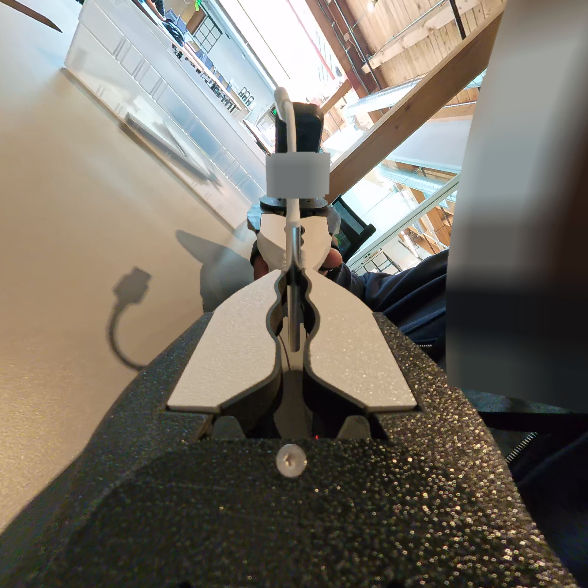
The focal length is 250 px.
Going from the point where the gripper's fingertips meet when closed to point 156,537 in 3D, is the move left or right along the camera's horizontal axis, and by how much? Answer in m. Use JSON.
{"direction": "left", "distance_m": 0.021}

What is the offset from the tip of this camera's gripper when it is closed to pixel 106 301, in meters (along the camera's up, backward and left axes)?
(-0.016, -0.004, 0.111)

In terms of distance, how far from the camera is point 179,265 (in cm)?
22.6

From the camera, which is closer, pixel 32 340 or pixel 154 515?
pixel 154 515

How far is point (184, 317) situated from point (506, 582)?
19.3 centimetres

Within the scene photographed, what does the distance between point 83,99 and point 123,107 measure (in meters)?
0.043

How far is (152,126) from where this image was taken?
32.4cm

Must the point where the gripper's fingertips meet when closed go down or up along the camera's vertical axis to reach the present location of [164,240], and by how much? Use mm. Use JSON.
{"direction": "up", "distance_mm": 38}

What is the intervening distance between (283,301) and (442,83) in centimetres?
202.9

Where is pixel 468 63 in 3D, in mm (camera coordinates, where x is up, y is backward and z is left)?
(1320, -1415, -998)

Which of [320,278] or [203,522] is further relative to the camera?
[320,278]

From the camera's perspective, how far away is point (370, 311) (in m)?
0.095

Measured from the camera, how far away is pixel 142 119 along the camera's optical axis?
319 millimetres

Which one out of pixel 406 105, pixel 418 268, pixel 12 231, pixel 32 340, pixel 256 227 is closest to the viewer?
pixel 32 340

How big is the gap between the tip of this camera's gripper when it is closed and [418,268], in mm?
316

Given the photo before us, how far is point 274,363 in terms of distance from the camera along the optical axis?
0.242 feet

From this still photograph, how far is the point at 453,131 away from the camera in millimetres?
3532

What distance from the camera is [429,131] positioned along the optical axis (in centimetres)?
406.3

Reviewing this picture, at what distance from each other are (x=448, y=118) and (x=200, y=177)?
16.494 ft

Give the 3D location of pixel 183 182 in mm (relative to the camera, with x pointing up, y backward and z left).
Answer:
(161, -355, 159)

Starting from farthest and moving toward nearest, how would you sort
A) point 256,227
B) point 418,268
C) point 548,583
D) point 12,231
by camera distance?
point 418,268
point 256,227
point 12,231
point 548,583

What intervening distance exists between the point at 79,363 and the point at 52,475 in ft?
0.148

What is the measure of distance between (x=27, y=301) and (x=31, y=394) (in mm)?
46

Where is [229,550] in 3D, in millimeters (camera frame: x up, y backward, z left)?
(-40, -39, 10)

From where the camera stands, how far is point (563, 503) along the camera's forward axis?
0.577 ft

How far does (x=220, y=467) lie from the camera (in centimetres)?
4.8

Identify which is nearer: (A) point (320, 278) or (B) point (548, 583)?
(B) point (548, 583)
